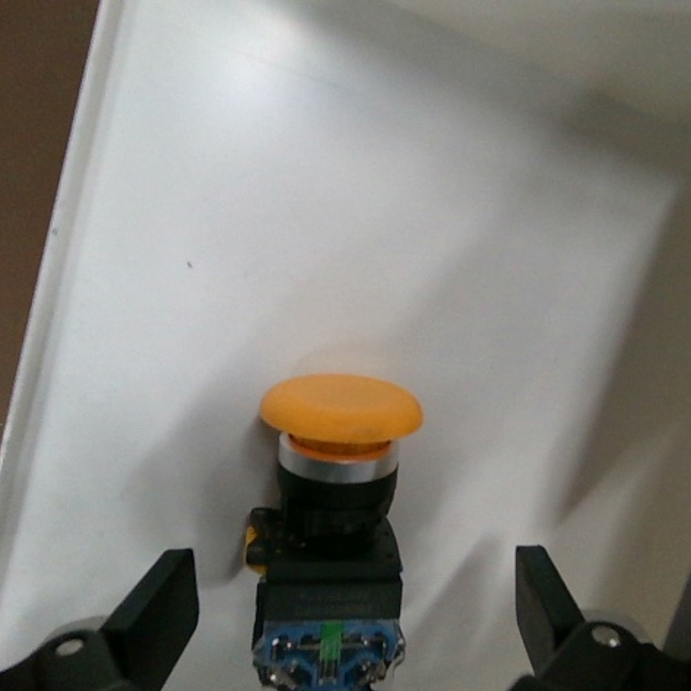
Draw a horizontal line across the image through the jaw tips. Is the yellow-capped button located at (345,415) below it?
No.

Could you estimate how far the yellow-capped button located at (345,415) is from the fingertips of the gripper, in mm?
It's 65mm.

